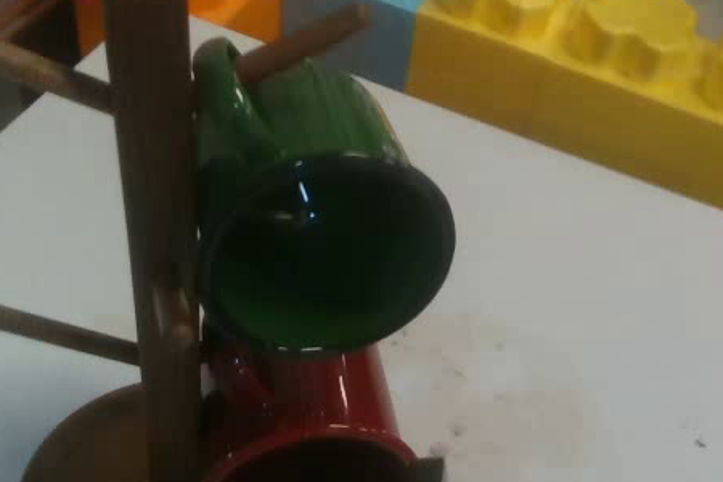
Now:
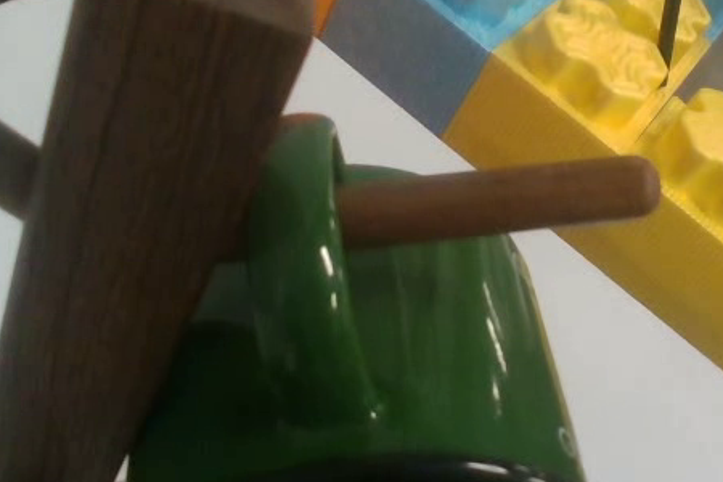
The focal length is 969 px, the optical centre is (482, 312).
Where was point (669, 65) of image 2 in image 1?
out of view
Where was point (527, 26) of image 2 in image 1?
out of view
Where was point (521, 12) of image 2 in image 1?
out of view
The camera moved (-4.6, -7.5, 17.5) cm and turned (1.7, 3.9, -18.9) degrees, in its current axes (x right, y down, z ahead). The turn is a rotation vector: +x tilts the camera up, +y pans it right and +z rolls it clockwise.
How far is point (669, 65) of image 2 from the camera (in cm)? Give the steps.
In image 1: out of view, so can't triangulate
Depth by eye ≈ 96.1 cm
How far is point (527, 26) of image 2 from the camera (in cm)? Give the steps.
In image 1: out of view, so can't triangulate
Depth by eye ≈ 91.3 cm
